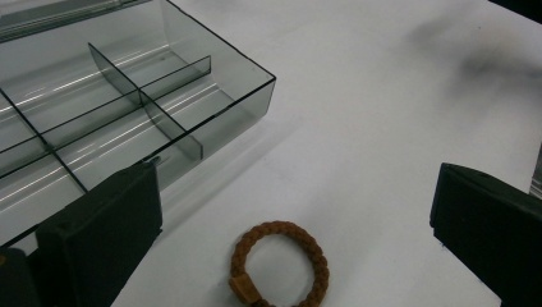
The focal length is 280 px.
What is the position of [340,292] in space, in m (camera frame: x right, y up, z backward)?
(0.039, -0.077, -0.154)

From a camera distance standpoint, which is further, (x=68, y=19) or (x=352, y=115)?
(x=352, y=115)

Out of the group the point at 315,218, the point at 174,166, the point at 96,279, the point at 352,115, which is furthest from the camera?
the point at 352,115

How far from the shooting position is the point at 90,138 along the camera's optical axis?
17.6 cm

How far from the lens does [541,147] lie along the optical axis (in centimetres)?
25.9

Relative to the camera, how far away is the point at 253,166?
191 mm

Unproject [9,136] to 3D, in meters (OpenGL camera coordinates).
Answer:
(-0.160, 0.011, -0.168)

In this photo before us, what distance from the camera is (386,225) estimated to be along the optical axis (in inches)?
7.19

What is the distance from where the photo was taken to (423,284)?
0.540 feet

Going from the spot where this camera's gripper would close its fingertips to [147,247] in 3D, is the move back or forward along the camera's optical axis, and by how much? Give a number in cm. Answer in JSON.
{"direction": "back", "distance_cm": 3.6}

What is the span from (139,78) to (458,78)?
32.0 centimetres

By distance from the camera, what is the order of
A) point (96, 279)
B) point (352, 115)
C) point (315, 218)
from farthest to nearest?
point (352, 115)
point (315, 218)
point (96, 279)

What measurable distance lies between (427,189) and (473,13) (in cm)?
35.7

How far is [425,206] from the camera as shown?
197 mm

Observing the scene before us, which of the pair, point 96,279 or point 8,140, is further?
point 8,140

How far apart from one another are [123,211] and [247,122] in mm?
133

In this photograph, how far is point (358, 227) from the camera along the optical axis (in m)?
0.18

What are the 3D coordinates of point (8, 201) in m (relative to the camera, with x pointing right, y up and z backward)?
(-0.141, -0.026, -0.148)

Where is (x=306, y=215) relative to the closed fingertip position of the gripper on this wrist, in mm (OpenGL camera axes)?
(13, -32, -63)

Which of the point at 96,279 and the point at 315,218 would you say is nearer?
the point at 96,279

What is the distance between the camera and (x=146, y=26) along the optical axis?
219 millimetres

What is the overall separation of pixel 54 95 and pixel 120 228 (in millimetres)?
179

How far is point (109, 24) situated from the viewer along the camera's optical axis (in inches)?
7.79

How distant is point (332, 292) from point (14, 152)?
0.623ft

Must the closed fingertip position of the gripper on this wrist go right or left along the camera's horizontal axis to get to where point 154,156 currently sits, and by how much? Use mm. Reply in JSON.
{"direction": "left", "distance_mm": 65}

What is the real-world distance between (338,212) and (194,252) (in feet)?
0.30

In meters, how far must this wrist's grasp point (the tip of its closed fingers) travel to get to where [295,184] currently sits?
0.08
